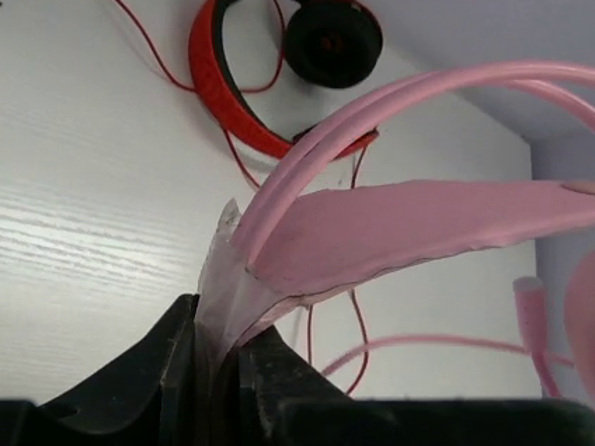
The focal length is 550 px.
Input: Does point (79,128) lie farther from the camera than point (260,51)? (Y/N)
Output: N
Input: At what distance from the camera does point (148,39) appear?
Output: In this image, the depth of point (148,39) is roughly 42.5 cm.
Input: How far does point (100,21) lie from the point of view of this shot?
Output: The z-distance from the camera to point (100,21) is 40.0 cm.
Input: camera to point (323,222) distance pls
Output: The distance between the camera and point (323,222) comes out to 13.8 cm.
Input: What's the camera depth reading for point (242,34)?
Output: From where the picture was taken, point (242,34) is about 49.9 cm away.
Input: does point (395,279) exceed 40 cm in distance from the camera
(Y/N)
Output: Y
